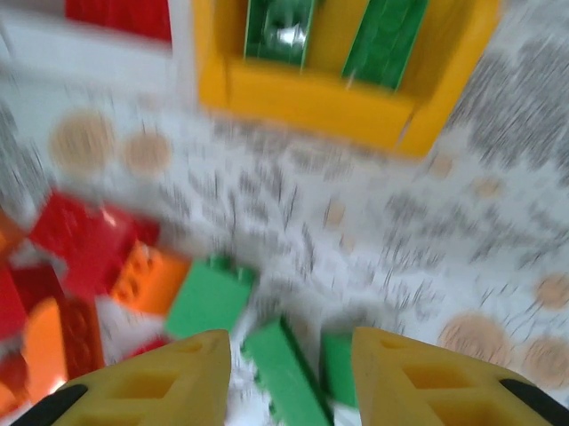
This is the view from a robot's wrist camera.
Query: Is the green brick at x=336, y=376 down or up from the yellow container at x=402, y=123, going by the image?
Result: down
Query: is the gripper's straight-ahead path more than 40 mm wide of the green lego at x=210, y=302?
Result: Yes
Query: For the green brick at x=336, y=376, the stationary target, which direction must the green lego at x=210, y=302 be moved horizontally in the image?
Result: right
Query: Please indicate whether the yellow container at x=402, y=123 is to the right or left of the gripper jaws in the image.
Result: right
